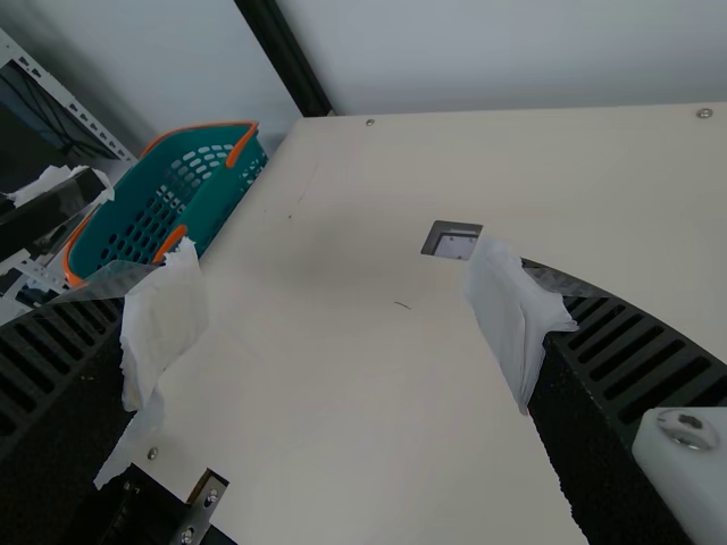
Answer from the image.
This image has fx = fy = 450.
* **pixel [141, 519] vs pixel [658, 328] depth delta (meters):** 0.406
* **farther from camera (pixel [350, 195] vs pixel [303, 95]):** pixel [303, 95]
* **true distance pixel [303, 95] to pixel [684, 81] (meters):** 0.553
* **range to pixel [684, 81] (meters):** 0.509
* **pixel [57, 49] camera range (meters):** 1.107
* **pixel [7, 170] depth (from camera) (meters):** 1.041
